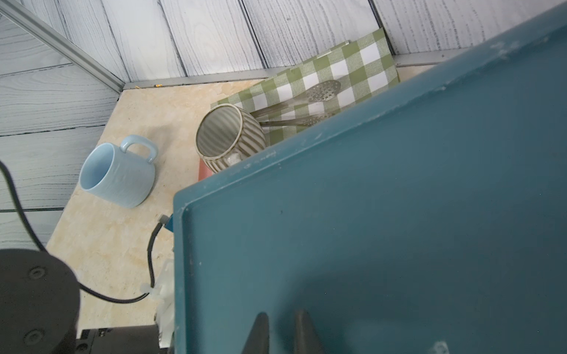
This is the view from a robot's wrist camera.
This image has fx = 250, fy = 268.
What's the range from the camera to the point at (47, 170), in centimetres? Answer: ~60.8cm
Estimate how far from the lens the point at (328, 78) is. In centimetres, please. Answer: ~39.6cm
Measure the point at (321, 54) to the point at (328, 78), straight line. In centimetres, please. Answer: ~3.9cm
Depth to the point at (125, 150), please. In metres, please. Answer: ~0.458m
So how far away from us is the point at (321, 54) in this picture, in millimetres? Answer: ~399mm
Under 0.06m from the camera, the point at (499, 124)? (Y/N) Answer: N
